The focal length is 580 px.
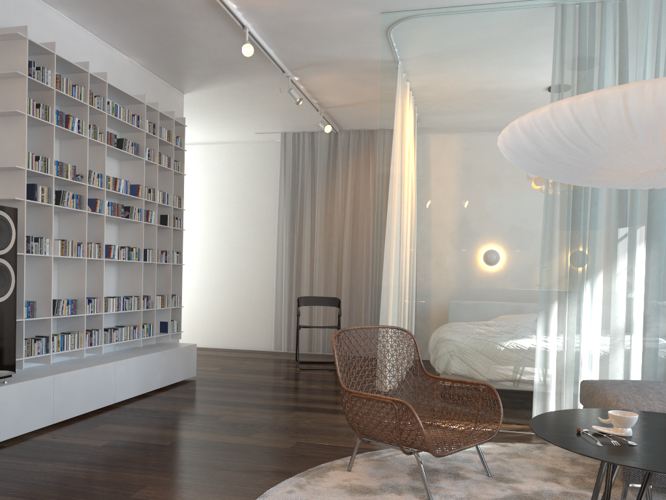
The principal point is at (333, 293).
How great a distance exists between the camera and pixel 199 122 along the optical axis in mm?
6827

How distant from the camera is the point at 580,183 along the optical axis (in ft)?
9.05

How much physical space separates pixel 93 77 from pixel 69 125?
0.49 m

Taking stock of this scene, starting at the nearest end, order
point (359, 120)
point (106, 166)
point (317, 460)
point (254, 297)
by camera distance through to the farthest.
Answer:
point (317, 460)
point (106, 166)
point (359, 120)
point (254, 297)

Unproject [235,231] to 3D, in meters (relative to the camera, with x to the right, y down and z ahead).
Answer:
(-1.30, -0.83, 7.71)

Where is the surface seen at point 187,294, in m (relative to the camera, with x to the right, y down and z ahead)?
(-1.99, 0.02, 7.89)

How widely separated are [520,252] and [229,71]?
3.06 metres

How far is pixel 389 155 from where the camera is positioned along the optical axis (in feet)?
12.8

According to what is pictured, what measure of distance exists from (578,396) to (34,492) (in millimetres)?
3094

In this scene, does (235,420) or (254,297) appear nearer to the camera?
(235,420)

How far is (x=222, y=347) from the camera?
25.5 feet

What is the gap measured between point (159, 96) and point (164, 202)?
1.07m

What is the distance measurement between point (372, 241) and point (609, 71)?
3.70 m

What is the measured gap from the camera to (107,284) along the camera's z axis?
466cm

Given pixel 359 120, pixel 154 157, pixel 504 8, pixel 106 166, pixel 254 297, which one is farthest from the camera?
pixel 254 297

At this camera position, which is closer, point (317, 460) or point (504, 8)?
point (317, 460)

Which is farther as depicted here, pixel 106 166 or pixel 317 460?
pixel 106 166

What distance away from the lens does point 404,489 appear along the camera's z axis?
8.68ft

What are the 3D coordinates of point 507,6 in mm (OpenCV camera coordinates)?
(1129, -1851, 3719)

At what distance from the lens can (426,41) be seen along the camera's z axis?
12.6ft

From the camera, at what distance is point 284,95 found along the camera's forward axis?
5.73 metres

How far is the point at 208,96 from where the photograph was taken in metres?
5.83

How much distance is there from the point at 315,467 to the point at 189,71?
3.81 meters
